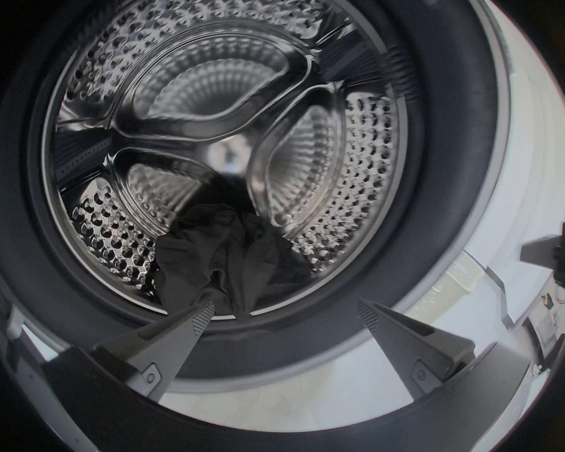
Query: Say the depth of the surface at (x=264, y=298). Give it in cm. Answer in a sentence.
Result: Seen from the camera, the surface at (x=264, y=298) lies at a depth of 15.8 centimetres.
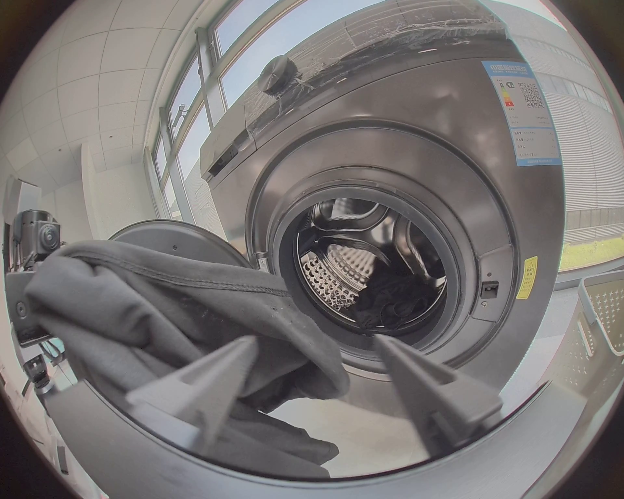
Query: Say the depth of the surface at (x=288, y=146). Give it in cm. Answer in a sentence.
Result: Seen from the camera, the surface at (x=288, y=146) lies at a depth of 20.3 centimetres.
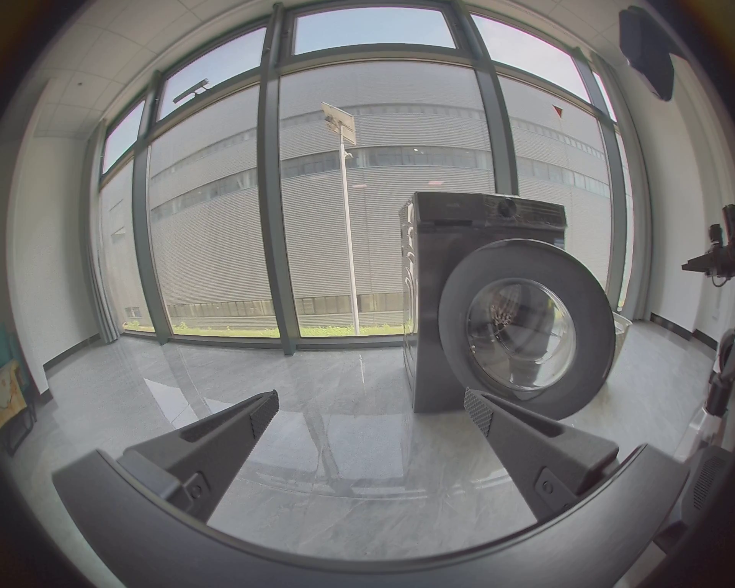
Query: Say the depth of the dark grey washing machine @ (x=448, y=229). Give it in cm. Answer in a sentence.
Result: Seen from the camera, the dark grey washing machine @ (x=448, y=229) lies at a depth of 53.4 centimetres.
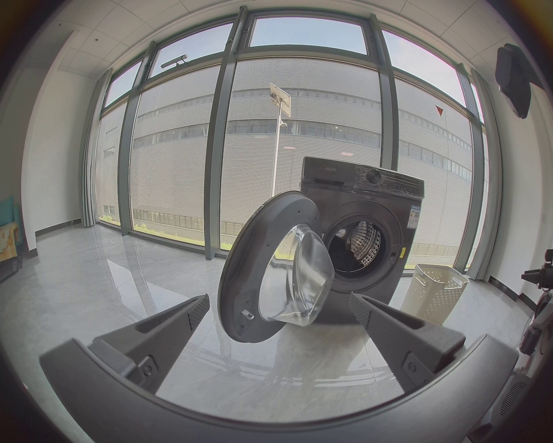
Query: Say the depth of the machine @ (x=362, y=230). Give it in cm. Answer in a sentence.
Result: Seen from the camera, the machine @ (x=362, y=230) lies at a depth of 63.0 centimetres.
